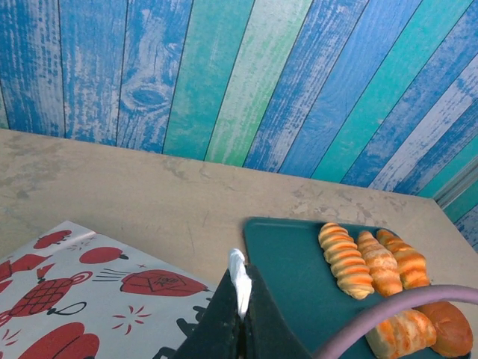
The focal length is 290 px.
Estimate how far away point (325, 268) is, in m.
0.529
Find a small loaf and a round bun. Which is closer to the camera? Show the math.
Small loaf: at (379, 259), depth ≈ 52.7 cm
Round bun: at (453, 343), depth ≈ 45.6 cm
Comparison: 45.6 < 52.7
Closer: round bun
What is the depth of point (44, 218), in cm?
42.8
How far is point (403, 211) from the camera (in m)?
0.764
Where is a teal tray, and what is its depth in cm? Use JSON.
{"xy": [284, 250], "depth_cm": 52.9}
